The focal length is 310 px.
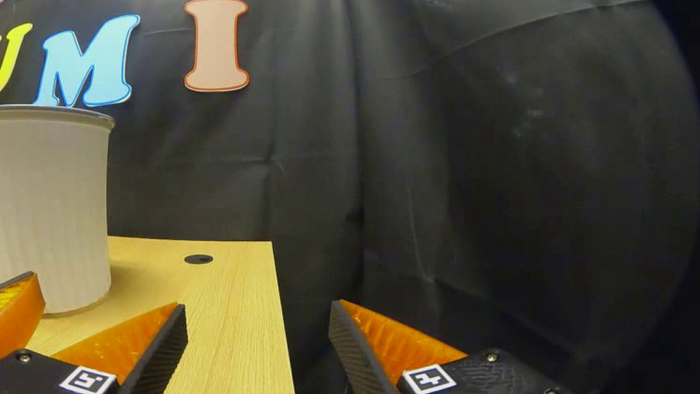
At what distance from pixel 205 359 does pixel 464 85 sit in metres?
0.48

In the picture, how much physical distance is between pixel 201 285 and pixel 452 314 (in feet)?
1.28

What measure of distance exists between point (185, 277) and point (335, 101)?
48.0cm

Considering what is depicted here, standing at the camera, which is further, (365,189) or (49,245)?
(365,189)

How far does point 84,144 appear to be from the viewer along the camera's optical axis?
217 mm

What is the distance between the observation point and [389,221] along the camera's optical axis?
555 millimetres

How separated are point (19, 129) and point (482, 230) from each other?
1.833ft

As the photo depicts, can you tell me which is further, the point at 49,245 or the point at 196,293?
the point at 196,293

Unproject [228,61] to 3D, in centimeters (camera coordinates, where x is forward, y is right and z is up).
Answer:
(58.5, -26.2, 35.8)

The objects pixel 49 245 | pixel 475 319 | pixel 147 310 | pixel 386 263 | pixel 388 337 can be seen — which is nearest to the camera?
pixel 388 337

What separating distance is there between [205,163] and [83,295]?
437mm

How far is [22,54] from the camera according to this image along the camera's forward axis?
366 millimetres

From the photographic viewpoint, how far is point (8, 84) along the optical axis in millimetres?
363

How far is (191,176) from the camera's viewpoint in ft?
1.95

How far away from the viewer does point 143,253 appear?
0.47 m

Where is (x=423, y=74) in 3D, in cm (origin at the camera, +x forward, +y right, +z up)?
(45.0, 13.3, 21.8)

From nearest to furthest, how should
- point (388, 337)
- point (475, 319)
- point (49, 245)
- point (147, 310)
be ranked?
point (388, 337) → point (49, 245) → point (147, 310) → point (475, 319)

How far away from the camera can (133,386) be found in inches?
2.22

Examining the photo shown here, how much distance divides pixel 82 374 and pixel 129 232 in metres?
0.68

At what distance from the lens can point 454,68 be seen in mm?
389

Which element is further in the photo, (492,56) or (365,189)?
(365,189)

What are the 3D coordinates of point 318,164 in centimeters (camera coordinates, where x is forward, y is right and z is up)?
(62.8, -6.6, 7.7)

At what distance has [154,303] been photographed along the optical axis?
0.29 metres
